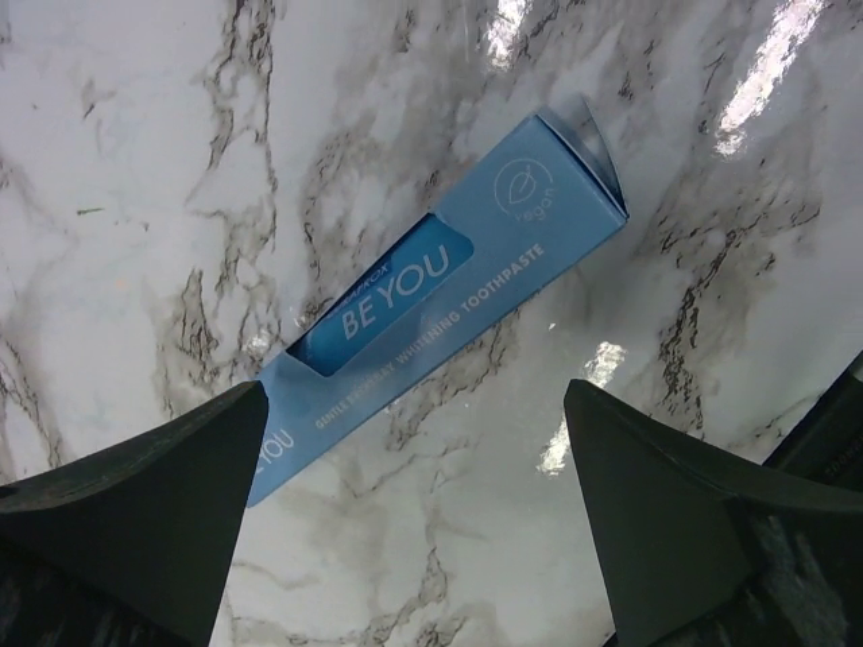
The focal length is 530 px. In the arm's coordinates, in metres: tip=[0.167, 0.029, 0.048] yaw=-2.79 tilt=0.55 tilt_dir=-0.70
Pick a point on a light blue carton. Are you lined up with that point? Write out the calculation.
Light blue carton: at (537, 205)
Spot straight below the gripper: (414, 395)
Gap right in the image ~ 0.031 m
Gap up in the image ~ 0.053 m
Image right, in the arm's axes = (cos(yaw), sin(yaw)) = (cos(-2.79), sin(-2.79)) = (-0.939, -0.344)
Image up, in the arm's axes = (-sin(yaw), cos(yaw)) = (0.344, -0.939)
Move = gap right * image right + gap up * image up = 0.031 * (-0.939, -0.344) + 0.053 * (0.344, -0.939) = (-0.011, -0.060) m
Target = tip + move = (0.167, 0.029) + (-0.011, -0.060) = (0.156, -0.031) m
Distance to move = sqrt((-0.011)**2 + (-0.060)**2) = 0.061 m
Lined up (within 0.02 m)? 0.061 >= 0.02, so no
